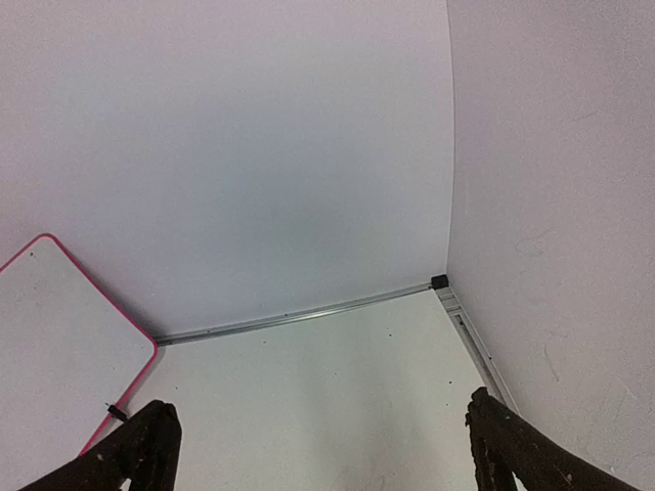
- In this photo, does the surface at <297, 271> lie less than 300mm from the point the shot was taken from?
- No.
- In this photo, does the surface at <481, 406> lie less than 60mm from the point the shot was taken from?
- No.
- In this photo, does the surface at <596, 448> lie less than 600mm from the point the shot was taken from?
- Yes.
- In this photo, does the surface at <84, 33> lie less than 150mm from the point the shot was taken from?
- No.
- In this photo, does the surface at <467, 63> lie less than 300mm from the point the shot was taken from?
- No.
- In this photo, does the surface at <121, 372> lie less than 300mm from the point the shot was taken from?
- No.
